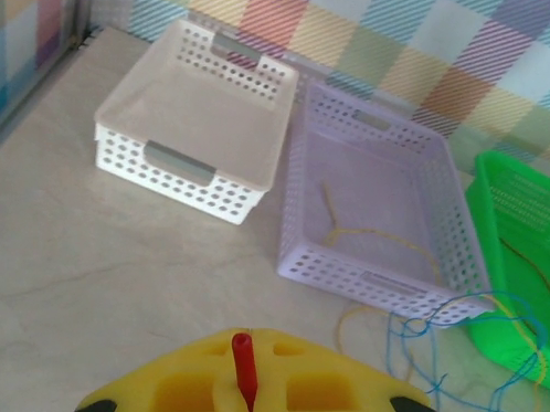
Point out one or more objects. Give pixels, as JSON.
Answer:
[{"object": "red cable", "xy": [243, 358]}]

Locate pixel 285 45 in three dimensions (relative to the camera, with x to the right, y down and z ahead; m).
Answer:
(0.017, -0.269, 0.720)

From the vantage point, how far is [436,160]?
71.7cm

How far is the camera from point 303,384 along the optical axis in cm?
7.3

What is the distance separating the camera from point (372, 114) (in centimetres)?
71.2

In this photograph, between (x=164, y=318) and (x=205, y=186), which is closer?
(x=164, y=318)

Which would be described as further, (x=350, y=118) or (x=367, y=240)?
(x=350, y=118)

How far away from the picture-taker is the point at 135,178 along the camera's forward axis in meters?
0.51

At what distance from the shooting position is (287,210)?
549mm

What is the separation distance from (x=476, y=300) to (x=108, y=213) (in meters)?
0.42

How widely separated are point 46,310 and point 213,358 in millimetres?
374

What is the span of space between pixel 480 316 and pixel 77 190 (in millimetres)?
504

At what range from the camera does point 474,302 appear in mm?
500

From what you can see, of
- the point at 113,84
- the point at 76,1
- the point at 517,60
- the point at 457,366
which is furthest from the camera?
the point at 517,60

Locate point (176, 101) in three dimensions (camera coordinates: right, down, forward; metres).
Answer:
(-0.149, -0.158, 0.639)

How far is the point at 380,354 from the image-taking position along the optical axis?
20.04 inches

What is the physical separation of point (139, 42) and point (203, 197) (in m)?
0.36

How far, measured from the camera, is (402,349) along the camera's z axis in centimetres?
52.5
